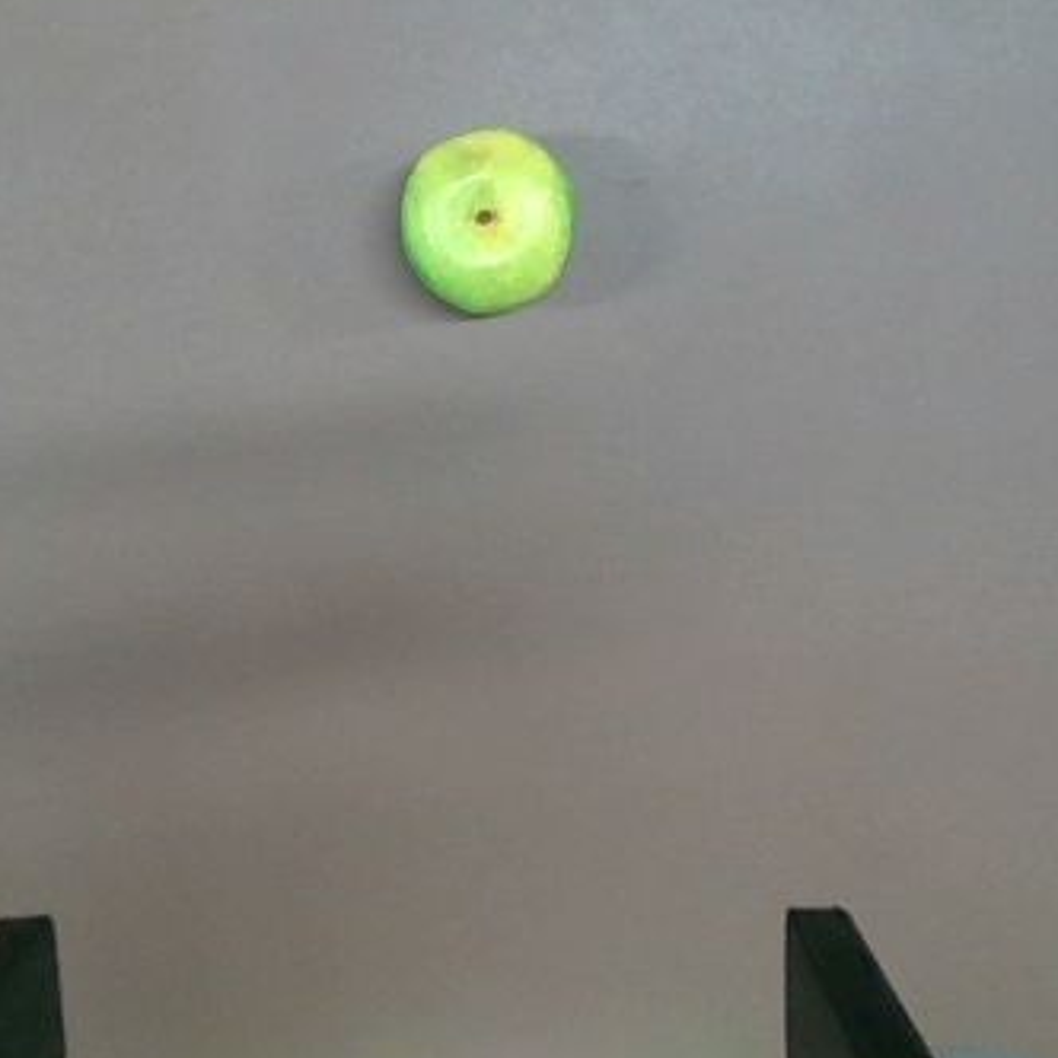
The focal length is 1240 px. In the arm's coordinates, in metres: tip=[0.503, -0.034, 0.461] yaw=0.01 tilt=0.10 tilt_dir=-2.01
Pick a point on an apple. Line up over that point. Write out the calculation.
Apple: at (489, 224)
Going straight down, the gripper lands at: (513, 415)
Offset right in the picture ≈ -0.008 m
Offset up in the picture ≈ 0.093 m
Picture right, in the arm's axes = (cos(yaw), sin(yaw)) = (cos(0.01), sin(0.01)) = (1.000, 0.010)
Picture up, in the arm's axes = (-sin(yaw), cos(yaw)) = (-0.010, 1.000)
Move = offset right × picture right + offset up × picture up = -0.008 × (1.000, 0.010) + 0.093 × (-0.010, 1.000) = (-0.009, 0.093) m
Goal = tip + move = (0.503, -0.034) + (-0.009, 0.093) = (0.494, 0.059) m
Length of the move = √((-0.009)² + 0.093²) = 0.093 m
Already lined up (within 0.02 m)? 0.093 ≥ 0.02, so no
